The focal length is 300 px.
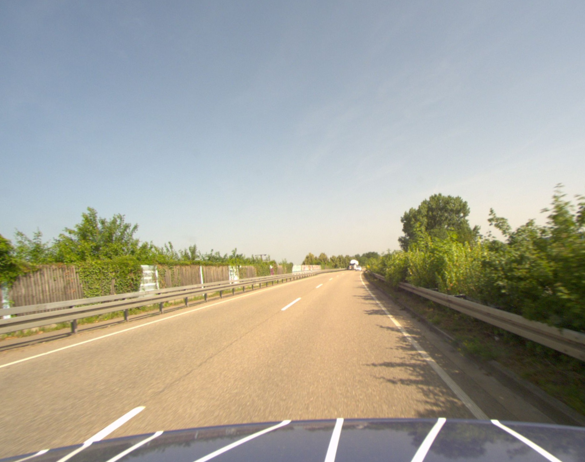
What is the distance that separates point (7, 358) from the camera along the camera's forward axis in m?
7.42

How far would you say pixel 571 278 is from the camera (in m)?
3.19

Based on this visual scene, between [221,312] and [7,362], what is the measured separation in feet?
20.1

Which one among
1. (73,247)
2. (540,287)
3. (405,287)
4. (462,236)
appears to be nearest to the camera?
(540,287)

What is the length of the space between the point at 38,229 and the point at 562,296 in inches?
744

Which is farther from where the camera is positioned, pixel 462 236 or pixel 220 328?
pixel 462 236

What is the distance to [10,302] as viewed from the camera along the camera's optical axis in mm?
10580

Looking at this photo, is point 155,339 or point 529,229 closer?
point 529,229

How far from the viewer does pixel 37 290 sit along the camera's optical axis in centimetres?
1143

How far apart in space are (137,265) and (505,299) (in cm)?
1575

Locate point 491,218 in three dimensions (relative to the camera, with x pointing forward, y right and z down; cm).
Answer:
(527, 381, -26)

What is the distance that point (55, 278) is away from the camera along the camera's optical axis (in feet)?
39.8

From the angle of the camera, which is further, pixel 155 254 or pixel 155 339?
pixel 155 254

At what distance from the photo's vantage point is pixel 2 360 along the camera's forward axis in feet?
23.7

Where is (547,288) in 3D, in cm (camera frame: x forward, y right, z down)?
(355, 349, 77)

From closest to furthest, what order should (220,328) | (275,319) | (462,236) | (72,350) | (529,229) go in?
(529,229), (72,350), (220,328), (275,319), (462,236)

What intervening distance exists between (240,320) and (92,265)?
24.9ft

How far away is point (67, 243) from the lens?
16.2 meters

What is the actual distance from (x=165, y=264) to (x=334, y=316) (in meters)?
12.4

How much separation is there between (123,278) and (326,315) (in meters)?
10.0

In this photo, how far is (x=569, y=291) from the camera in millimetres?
2756

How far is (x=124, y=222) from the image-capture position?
17793 millimetres

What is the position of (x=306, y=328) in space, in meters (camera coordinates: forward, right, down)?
(7.90, 0.43, 2.63)
